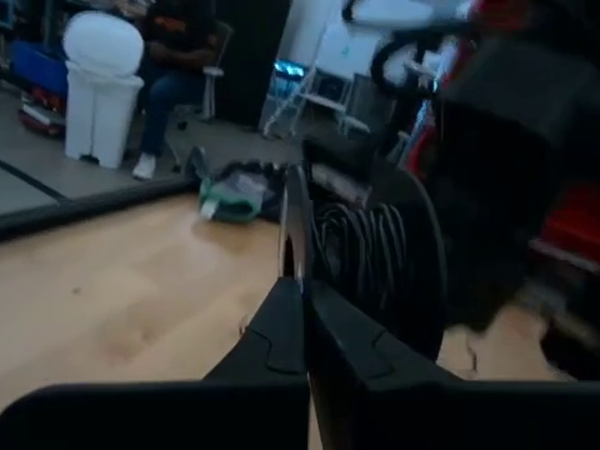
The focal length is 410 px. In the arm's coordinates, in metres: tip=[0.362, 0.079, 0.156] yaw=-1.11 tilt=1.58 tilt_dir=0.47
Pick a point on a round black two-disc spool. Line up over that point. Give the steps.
Round black two-disc spool: at (296, 199)
Spot straight below the gripper: (307, 298)
Offset right in the picture ≈ -0.009 m
Offset up in the picture ≈ 0.028 m
Picture right, in the arm's axes = (cos(yaw), sin(yaw)) = (cos(-1.11), sin(-1.11)) = (0.445, -0.896)
Picture up, in the arm's axes = (-sin(yaw), cos(yaw)) = (0.896, 0.445)
Move = offset right × picture right + offset up × picture up = -0.009 × (0.445, -0.896) + 0.028 × (0.896, 0.445) = (0.021, 0.021) m
Target = tip + move = (0.362, 0.079) + (0.021, 0.021) = (0.383, 0.100) m
Distance to move = √(0.021² + 0.021²) = 0.030 m
Lined up before the move (within 0.02 m)? 0.030 ≥ 0.02, so no
